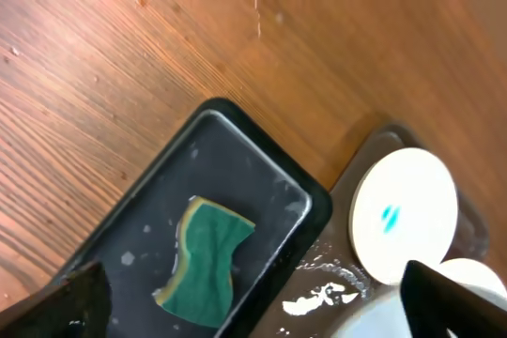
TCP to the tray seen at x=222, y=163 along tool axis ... 22.5 centimeters
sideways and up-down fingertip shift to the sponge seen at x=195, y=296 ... Left by 5.9 centimeters, then down by 17.0 centimeters
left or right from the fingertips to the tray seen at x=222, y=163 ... Left
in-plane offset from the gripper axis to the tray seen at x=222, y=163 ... Left by 3.5 centimeters, then down by 6.6 centimeters
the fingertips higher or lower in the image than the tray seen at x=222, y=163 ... Lower
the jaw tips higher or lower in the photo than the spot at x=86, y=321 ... Higher
